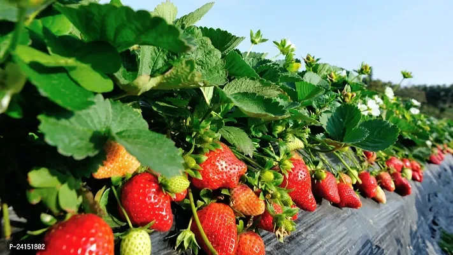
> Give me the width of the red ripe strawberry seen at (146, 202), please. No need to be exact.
27 mm
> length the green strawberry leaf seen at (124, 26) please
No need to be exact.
75 mm
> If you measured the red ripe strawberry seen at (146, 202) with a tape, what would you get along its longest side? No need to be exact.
42 mm
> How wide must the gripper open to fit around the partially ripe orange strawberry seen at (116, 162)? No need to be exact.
27 mm
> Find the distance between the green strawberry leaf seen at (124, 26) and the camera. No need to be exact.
256 mm
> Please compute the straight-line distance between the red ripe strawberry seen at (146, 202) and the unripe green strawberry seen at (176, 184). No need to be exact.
23 mm
